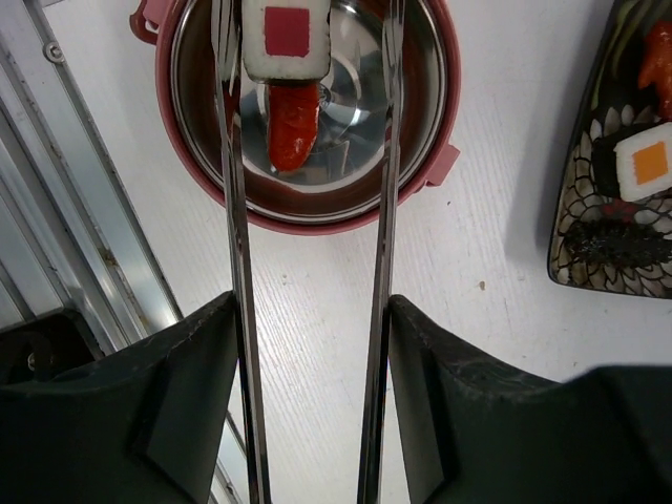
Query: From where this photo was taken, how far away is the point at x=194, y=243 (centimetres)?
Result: 27.7 cm
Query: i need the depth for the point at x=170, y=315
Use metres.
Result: 0.298 m
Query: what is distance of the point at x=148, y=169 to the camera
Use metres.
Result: 0.262 m
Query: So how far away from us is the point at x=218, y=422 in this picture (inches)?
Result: 4.7 in
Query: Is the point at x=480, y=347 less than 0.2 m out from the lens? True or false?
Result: false
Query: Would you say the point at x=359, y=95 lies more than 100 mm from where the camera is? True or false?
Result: true
